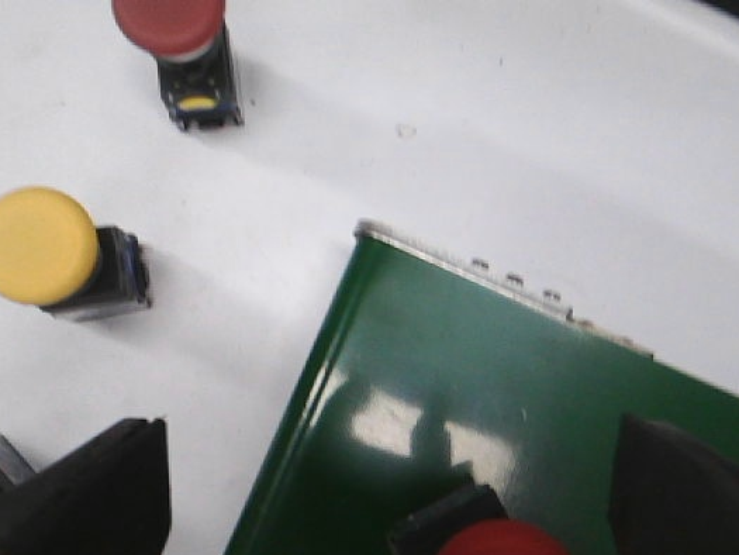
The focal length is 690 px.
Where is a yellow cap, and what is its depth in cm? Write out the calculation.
Pixel: (35, 238)
Edges: (36, 188), (36, 304)
Apparent size = 304 - 188 = 116 px
True size: about 3.8 cm
Distance = focal length * true size / apparent size = 690 * 3.8 / 116 = 22.6 cm
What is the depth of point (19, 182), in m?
0.301
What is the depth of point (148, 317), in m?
0.298
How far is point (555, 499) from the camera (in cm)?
23.4
